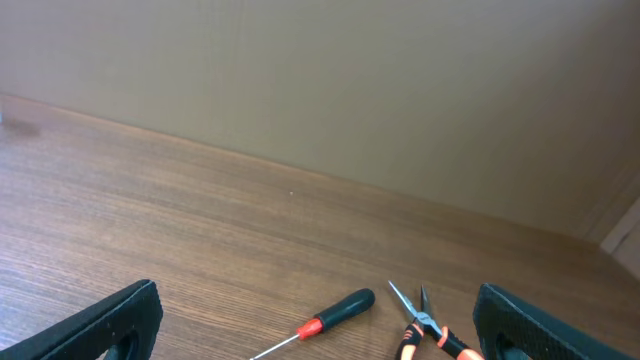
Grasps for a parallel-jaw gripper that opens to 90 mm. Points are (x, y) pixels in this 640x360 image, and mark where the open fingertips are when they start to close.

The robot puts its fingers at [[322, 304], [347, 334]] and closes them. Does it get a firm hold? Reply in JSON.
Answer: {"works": true}

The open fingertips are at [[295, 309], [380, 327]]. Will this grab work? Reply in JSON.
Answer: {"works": true}

